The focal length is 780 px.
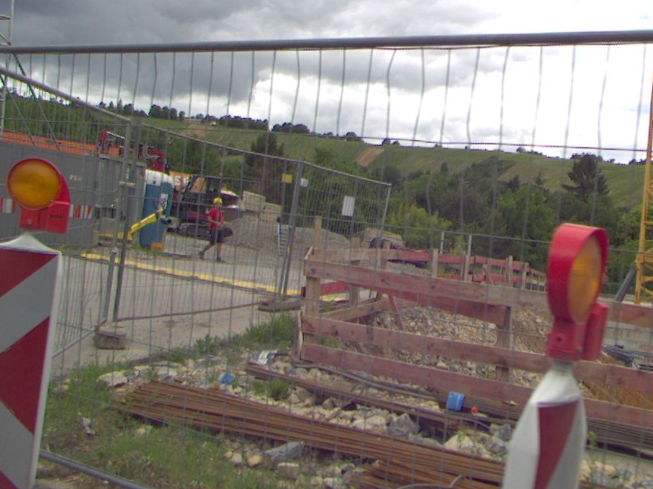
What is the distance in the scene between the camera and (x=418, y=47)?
2548 millimetres

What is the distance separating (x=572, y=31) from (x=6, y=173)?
282 cm

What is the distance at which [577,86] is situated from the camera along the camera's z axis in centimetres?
228

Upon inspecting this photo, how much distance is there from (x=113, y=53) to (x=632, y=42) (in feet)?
7.27

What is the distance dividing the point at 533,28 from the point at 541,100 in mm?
207

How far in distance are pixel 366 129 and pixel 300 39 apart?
1.39 feet

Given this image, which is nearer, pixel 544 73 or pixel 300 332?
pixel 544 73

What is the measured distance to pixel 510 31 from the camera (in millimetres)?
2312

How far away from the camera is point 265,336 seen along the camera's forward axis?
27.5 feet

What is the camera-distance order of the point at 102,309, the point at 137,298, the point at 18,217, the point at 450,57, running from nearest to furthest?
1. the point at 450,57
2. the point at 102,309
3. the point at 137,298
4. the point at 18,217

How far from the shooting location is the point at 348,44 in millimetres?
2713

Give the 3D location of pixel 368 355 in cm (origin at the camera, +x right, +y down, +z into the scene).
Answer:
(60, 148, 1077)

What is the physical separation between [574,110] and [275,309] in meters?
8.32

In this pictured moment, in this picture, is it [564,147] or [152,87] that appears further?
[152,87]

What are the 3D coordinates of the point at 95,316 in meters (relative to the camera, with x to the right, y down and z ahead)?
(-2.44, 0.74, 8.76)

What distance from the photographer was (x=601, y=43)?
2193mm

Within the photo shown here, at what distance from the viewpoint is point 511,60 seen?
93.2 inches

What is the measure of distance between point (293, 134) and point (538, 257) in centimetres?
7278

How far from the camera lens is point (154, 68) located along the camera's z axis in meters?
3.27

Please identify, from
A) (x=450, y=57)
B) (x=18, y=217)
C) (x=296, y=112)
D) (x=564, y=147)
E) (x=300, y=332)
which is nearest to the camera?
(x=564, y=147)

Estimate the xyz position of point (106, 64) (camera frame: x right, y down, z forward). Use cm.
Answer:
(-93, -75, 346)

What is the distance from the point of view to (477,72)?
2419mm

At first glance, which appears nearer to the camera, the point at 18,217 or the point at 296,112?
the point at 296,112
